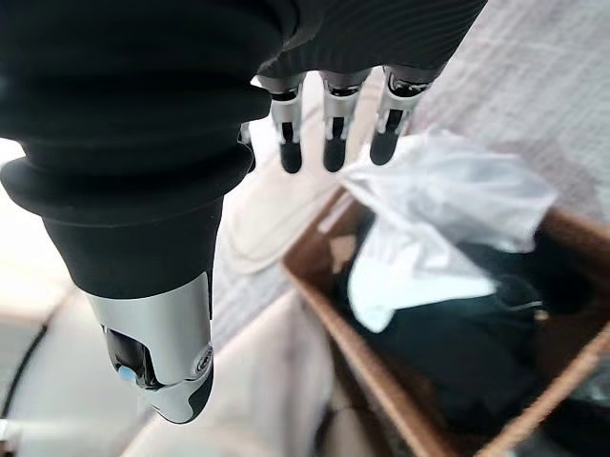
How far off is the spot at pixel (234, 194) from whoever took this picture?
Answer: Approx. 1214 mm
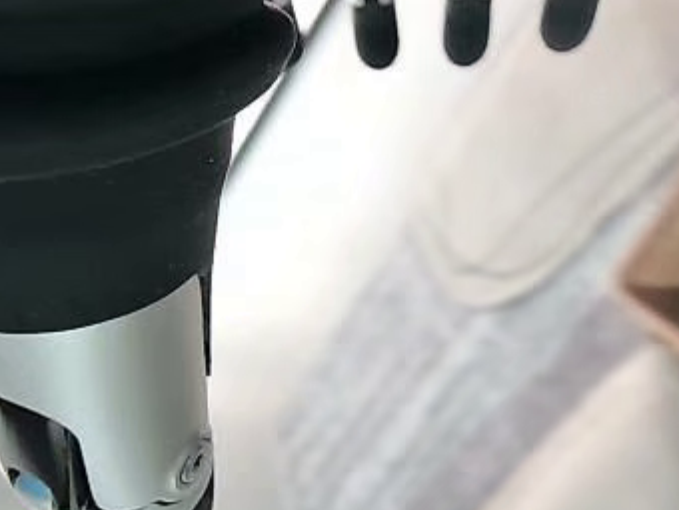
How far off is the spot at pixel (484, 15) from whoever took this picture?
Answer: Approx. 163 mm
